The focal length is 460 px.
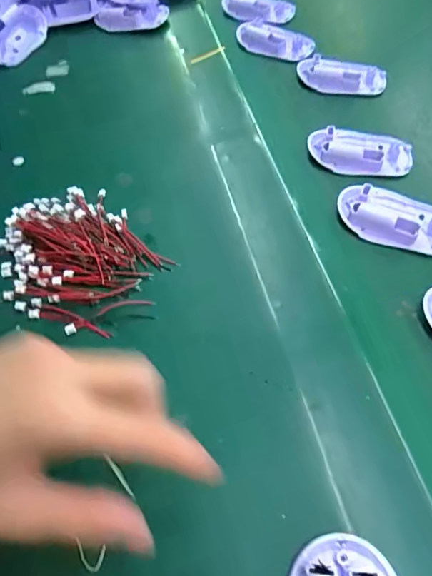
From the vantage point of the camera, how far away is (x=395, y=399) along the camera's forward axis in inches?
12.76

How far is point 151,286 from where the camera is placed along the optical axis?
360mm

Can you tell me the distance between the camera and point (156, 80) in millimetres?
496

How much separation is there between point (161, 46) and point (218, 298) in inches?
14.15

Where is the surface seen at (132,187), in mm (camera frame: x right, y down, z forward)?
(-77, -93, 419)

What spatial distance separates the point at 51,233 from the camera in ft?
1.235

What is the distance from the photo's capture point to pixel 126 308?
346 mm

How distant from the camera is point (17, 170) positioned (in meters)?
0.449

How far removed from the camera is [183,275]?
366mm

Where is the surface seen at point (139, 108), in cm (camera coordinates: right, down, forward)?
(-7.9, -18.5, 46.8)

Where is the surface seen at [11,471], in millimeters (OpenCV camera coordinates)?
(-85, 76, 190)

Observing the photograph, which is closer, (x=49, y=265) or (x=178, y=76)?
(x=49, y=265)

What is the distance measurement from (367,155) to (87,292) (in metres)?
0.277

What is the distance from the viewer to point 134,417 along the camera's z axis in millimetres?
206

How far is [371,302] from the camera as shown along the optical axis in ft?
1.160

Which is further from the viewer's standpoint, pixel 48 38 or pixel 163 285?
pixel 48 38

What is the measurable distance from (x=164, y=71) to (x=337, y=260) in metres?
0.300

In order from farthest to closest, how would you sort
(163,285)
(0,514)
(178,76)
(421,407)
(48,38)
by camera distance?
(48,38), (178,76), (163,285), (421,407), (0,514)

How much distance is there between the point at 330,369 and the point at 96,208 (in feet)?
0.784

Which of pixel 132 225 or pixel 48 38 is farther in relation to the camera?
pixel 48 38

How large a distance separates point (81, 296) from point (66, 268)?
0.104ft

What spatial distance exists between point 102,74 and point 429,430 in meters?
0.484

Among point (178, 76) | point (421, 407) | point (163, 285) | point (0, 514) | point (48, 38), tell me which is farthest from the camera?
point (48, 38)
